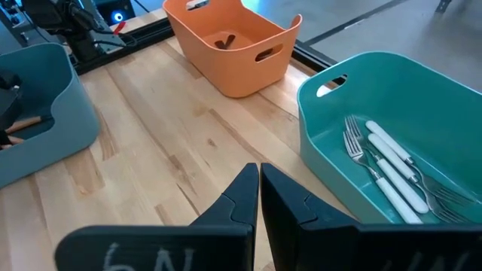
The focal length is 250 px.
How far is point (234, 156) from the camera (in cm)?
39.5
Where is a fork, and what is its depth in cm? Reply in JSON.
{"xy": [354, 149], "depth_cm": 37.9}
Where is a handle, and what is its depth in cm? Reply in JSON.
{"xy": [405, 189], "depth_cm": 32.9}
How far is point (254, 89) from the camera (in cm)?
46.9
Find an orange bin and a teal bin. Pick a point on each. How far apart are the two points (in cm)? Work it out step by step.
Orange bin: at (243, 67), depth ~ 41.0 cm
Teal bin: at (395, 93), depth ~ 36.9 cm
Gap across the image ~ 23.5 cm
Depth gap = 41.0 - 36.9 = 4.1 cm
Distance = sqrt(gap across the image**2 + depth gap**2) = sqrt(23.5**2 + 4.1**2) = 23.9 cm
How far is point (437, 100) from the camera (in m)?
0.322
